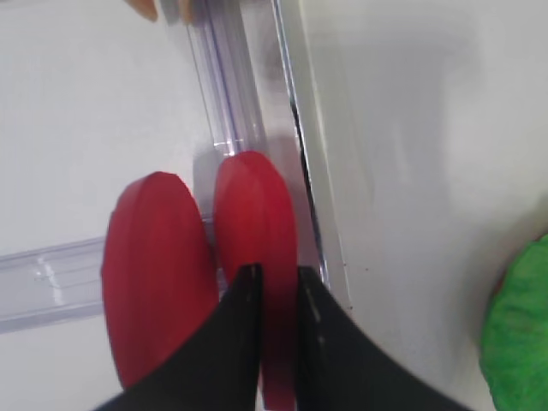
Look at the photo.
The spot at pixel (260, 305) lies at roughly 98 millimetres from the camera.
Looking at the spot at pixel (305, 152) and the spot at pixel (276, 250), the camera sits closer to the spot at pixel (276, 250).
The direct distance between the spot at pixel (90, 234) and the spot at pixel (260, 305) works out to 119 millimetres.
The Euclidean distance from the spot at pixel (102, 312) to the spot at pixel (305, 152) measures 117 millimetres.
